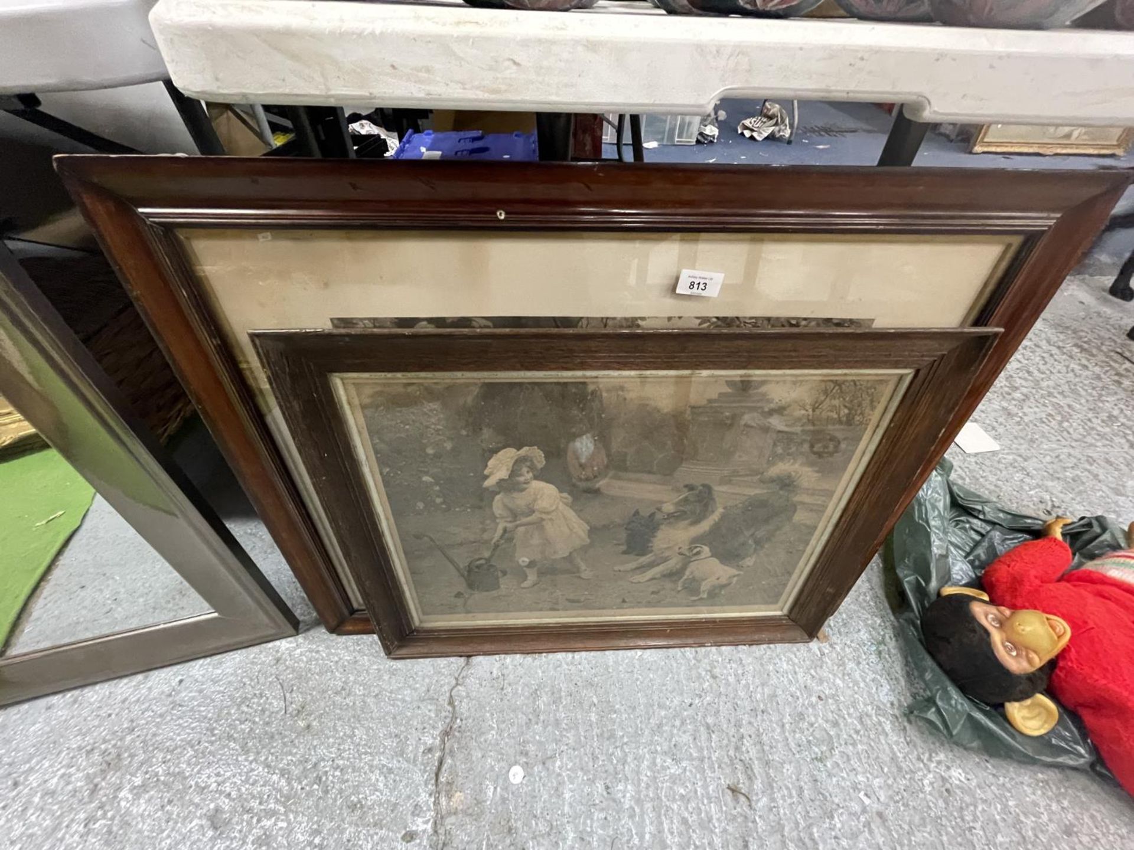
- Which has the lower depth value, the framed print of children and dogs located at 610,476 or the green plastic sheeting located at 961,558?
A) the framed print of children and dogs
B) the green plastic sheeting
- A) the framed print of children and dogs
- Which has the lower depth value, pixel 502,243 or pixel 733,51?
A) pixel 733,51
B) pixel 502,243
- A) pixel 733,51
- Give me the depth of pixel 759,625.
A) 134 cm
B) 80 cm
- B) 80 cm
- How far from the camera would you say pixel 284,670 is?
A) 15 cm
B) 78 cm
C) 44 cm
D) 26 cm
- B) 78 cm
